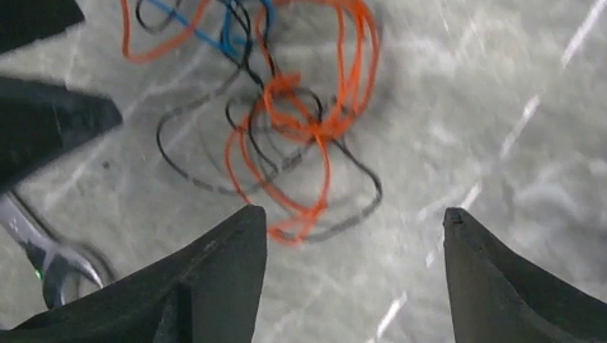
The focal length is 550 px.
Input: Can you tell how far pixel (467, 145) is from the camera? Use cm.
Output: From the viewpoint of this photo, pixel (467, 145) is 21.1cm away.
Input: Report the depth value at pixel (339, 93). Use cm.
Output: The distance from the camera to pixel (339, 93) is 22.9cm.
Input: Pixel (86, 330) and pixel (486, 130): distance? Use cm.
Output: The direct distance between pixel (86, 330) and pixel (486, 130) works out to 17.0cm.
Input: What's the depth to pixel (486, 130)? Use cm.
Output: Pixel (486, 130) appears at a camera distance of 20.6cm.
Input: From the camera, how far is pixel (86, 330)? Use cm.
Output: In camera coordinates, pixel (86, 330) has a depth of 7.1cm.
